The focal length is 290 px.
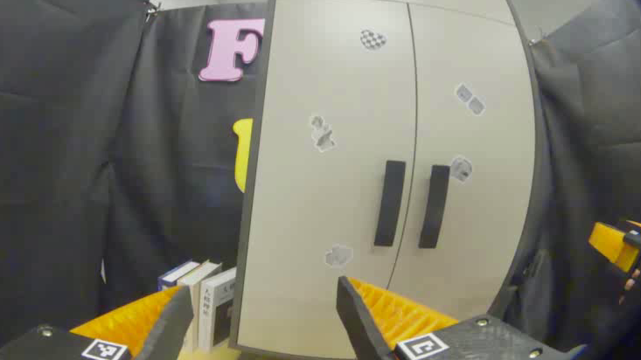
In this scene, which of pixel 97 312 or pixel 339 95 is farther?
pixel 97 312

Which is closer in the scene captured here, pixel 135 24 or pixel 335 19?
pixel 335 19

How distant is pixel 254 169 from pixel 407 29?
15.79 inches

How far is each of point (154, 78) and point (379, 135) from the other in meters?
0.96

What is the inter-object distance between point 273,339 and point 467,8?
2.777 feet

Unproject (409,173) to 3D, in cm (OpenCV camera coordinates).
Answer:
(14.5, -0.9, 43.8)

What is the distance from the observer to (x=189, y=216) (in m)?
0.96

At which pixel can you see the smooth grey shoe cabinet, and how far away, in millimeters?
(385,162), 441 millimeters

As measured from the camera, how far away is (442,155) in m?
0.43

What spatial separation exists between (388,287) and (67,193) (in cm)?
103.8

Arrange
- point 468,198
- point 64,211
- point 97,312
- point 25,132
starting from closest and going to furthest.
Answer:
point 468,198
point 25,132
point 64,211
point 97,312

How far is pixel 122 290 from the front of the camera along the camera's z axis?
93.0cm

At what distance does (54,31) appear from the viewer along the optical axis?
48.4 cm

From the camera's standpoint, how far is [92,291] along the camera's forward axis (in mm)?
785

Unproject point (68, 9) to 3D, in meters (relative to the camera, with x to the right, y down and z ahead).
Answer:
(-0.871, -0.685, 0.498)

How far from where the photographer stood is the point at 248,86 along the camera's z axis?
0.95m

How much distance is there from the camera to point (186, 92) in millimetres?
930

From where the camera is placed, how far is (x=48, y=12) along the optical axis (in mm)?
421
